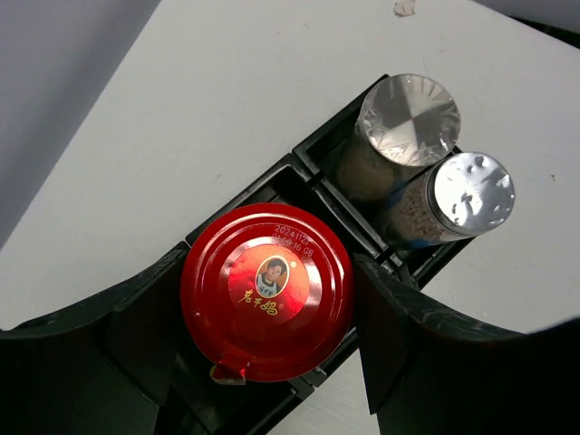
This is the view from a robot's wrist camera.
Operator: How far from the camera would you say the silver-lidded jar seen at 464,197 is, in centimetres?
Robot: The silver-lidded jar seen at 464,197 sits about 23.9 centimetres away.
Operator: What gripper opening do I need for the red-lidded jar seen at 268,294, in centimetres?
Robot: 5.9 centimetres
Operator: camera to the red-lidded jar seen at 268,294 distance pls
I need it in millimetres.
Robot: The red-lidded jar seen at 268,294 sits about 117 millimetres away.
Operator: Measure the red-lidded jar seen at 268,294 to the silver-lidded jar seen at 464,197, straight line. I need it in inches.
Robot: They're about 7.1 inches apart.
